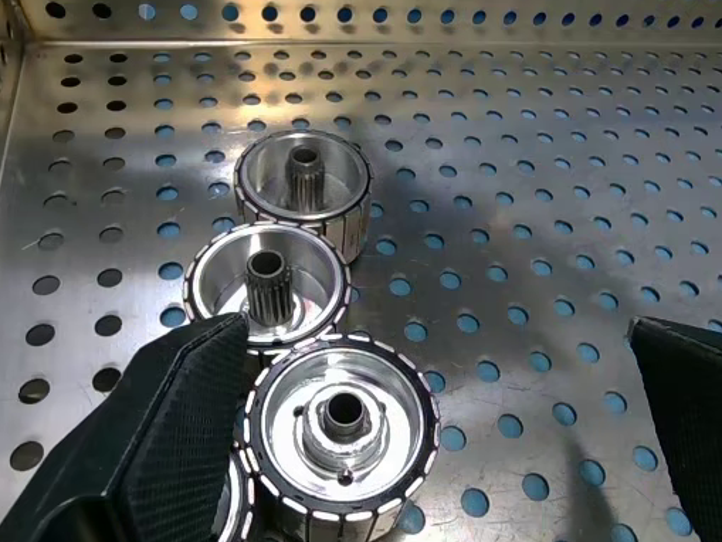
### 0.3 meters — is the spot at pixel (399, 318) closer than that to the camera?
yep

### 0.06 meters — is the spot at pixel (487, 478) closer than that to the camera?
nope

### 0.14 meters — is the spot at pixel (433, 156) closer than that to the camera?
nope

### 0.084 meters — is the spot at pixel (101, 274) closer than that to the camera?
nope

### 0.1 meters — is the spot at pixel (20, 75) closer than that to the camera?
nope

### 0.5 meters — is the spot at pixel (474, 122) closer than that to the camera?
yep

